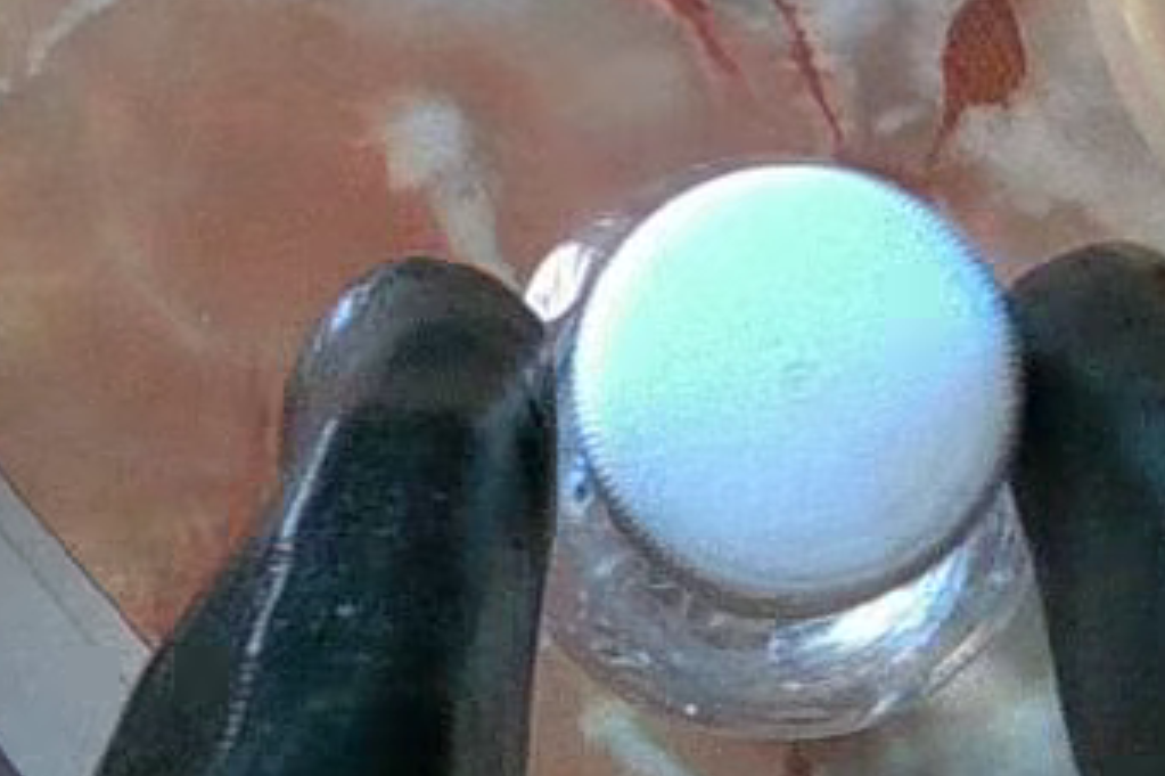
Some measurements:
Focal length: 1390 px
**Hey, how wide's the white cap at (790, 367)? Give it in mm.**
~28 mm

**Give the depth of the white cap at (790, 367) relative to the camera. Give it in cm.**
~8.8 cm

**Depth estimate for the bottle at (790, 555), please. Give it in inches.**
~3.3 in

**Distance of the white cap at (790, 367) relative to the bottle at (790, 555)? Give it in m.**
~0.012 m

